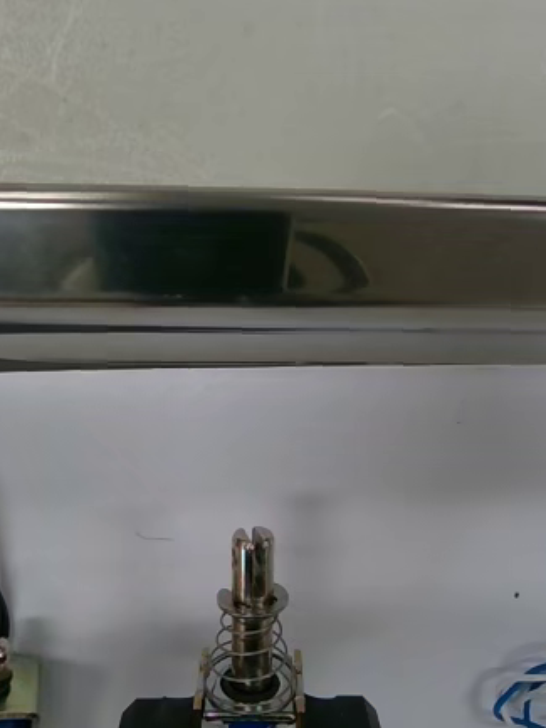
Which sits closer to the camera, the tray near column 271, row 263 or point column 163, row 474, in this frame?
tray near column 271, row 263

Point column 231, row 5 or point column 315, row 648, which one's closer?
point column 231, row 5

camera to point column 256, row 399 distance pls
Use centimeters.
10.4

